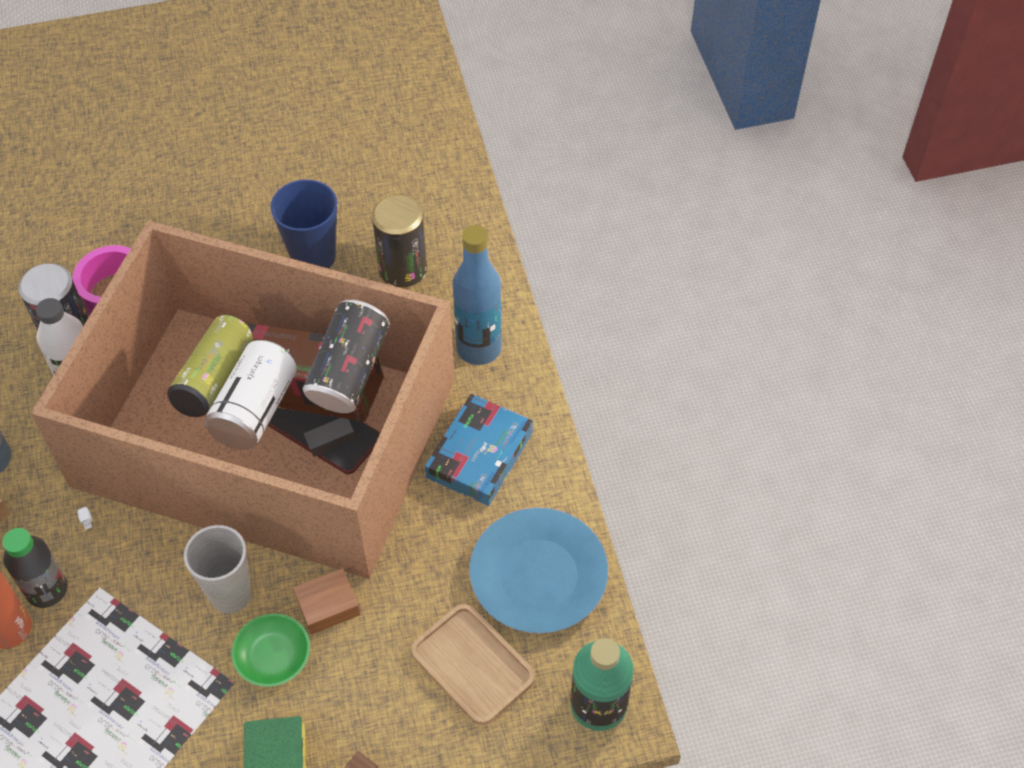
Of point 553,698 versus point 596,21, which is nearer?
point 553,698

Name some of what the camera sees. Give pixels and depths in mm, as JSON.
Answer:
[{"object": "can", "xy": [346, 356], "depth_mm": 1710}, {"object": "plug", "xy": [85, 518], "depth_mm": 1779}]

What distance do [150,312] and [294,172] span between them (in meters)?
0.339

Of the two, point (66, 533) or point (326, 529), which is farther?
point (66, 533)

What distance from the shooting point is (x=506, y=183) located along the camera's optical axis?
3338 mm

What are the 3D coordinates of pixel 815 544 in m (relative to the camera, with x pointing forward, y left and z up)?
(2.830, -0.585, -0.309)

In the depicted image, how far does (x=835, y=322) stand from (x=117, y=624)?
6.108ft

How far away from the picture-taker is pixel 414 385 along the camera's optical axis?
1703 mm

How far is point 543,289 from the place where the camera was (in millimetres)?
3171

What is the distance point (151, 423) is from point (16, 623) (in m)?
0.315

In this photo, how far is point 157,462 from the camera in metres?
1.671

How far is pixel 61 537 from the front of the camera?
5.831ft

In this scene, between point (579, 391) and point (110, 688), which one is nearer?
point (110, 688)

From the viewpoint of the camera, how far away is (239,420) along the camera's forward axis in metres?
1.675

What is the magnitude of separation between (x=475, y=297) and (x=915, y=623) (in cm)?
135.3

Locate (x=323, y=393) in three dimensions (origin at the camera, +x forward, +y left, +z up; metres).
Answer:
(1.701, 0.219, -0.011)

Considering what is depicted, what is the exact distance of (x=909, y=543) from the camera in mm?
2830

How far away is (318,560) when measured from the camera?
175.0 centimetres
